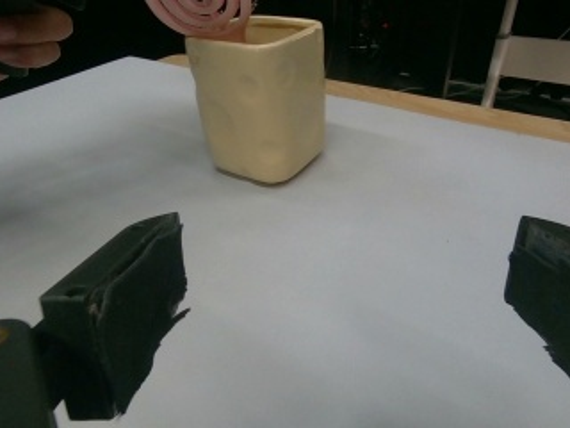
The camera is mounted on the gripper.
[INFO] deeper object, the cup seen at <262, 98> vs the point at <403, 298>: the cup seen at <262, 98>
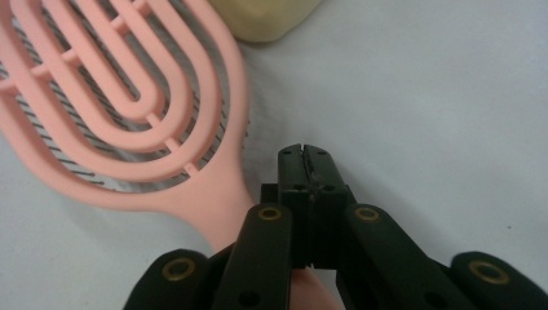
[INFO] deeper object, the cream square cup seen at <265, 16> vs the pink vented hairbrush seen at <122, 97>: the cream square cup
